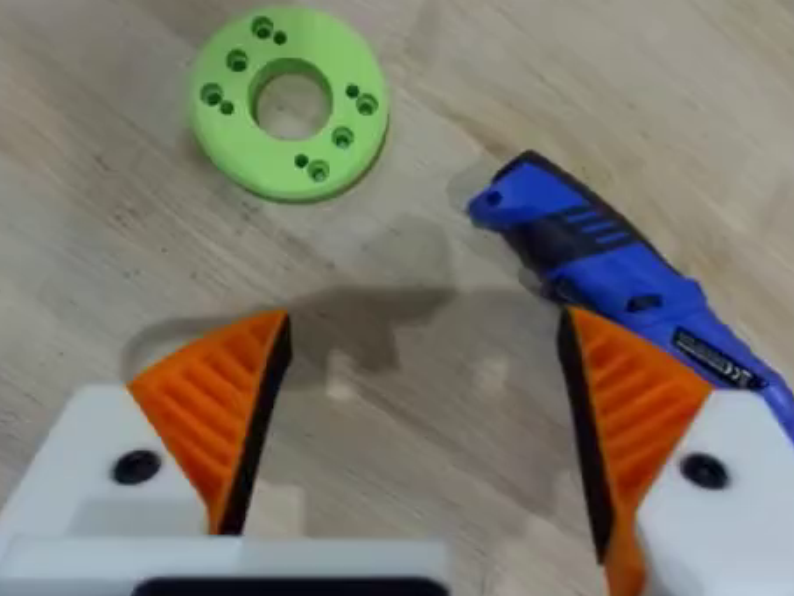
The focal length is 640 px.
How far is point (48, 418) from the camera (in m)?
0.291
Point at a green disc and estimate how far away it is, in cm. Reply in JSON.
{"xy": [281, 41], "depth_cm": 29.4}
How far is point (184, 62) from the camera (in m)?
0.303
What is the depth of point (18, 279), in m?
0.291
